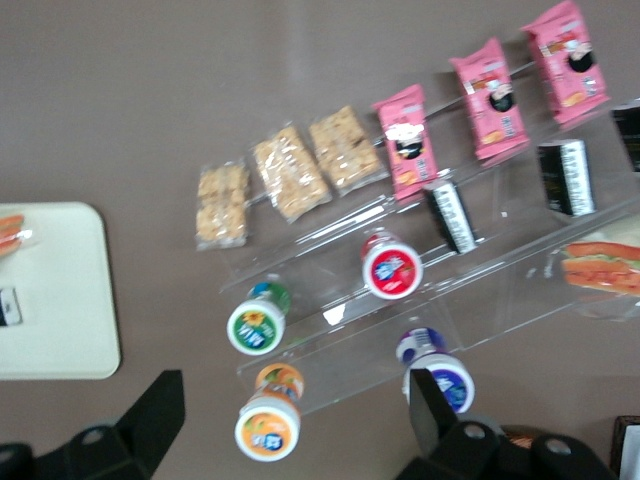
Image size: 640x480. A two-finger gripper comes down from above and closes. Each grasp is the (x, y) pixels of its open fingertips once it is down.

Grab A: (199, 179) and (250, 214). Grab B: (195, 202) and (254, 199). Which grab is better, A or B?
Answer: B

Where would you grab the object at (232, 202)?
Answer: [[193, 206], [257, 203]]

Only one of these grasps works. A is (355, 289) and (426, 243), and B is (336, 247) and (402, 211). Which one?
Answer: A

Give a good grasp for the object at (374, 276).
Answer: [[355, 280], [422, 247]]

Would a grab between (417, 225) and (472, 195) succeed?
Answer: Yes

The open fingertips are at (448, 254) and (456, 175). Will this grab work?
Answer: Yes

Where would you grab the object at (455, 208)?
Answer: [[424, 225], [469, 204]]

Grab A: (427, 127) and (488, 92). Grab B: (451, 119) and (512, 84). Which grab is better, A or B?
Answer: B

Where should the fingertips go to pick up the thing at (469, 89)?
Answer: [[450, 121], [516, 91]]

